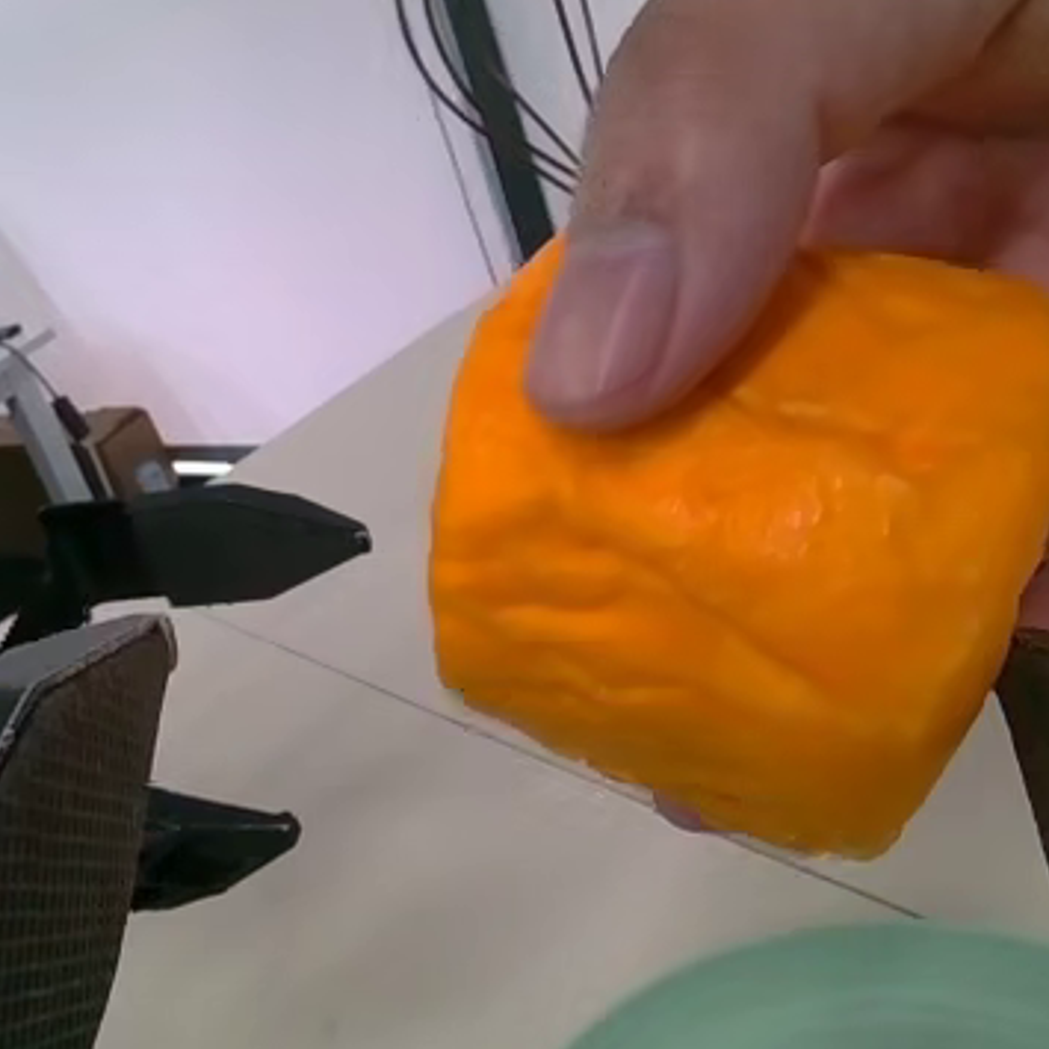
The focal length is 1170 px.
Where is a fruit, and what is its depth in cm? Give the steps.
Location: (754, 580)
Edge pixels: (441, 446), (1019, 595)
Size in pixels = sqrt((1019 - 441)^2 + (595 - 446)^2) = 597 px
Real size ≈ 5.1 cm
Distance = focal length * real size / size in pixels = 1170 * 5.1 / 597 = 10.0 cm
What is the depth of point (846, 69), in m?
0.09
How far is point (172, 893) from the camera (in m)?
0.21
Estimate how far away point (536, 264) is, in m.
0.11
